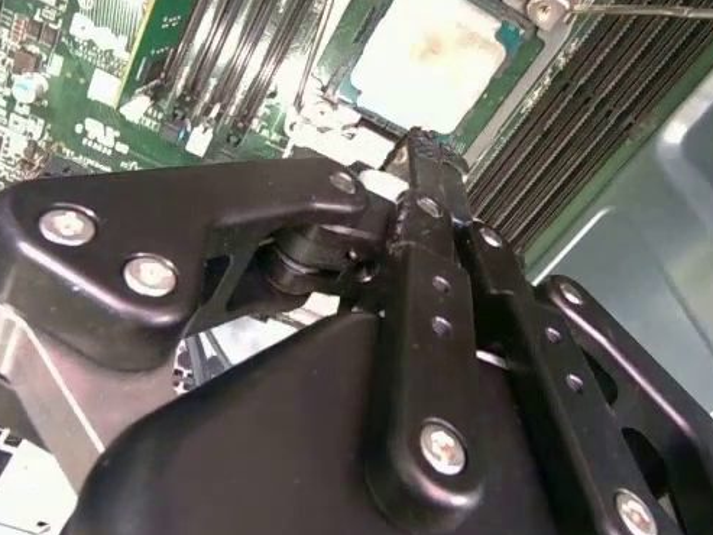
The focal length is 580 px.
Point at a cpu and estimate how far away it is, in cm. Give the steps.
Position in the image: (430, 61)
Edges: (391, 120), (466, 2)
Size in the image = sqrt((466 - 391)**2 + (120 - 2)**2) = 140 px
Physical size ~ 4.8 cm
Distance = focal length * physical size / size in the image = 580 * 4.8 / 140 = 19.9 cm
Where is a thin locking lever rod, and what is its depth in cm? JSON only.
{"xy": [661, 7], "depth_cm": 18.8}
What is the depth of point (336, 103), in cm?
20.7
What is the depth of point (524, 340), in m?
0.091
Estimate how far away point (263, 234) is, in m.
0.098
